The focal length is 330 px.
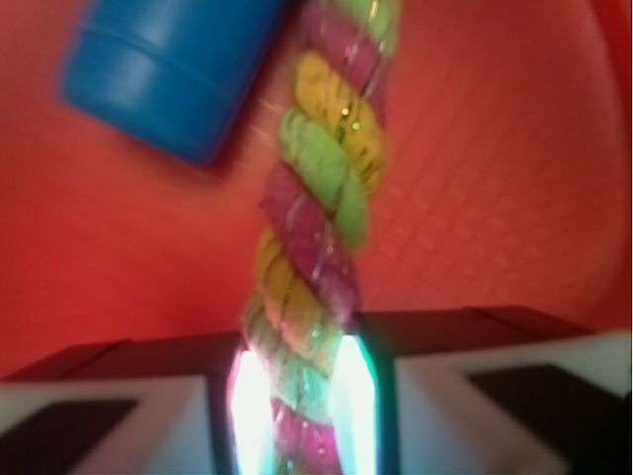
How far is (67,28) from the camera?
85 millimetres

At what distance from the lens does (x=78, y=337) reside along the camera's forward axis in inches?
3.76

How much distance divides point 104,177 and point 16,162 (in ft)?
0.090

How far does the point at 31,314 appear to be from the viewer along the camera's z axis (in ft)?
0.307

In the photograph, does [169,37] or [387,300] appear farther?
[387,300]

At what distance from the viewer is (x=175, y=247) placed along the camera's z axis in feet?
0.315

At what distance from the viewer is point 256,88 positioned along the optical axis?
9.3 cm

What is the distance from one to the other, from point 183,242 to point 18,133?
0.058 m

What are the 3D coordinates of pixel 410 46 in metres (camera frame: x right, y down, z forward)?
(0.033, -0.060, 0.096)

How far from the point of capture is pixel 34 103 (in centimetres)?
8.7

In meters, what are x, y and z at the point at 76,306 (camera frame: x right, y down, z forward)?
(-0.068, 0.019, 0.095)

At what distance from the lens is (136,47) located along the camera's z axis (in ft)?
0.236

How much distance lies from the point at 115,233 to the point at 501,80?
0.129 m

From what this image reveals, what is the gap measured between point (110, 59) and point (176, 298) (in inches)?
2.56

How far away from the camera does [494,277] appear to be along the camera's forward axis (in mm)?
107
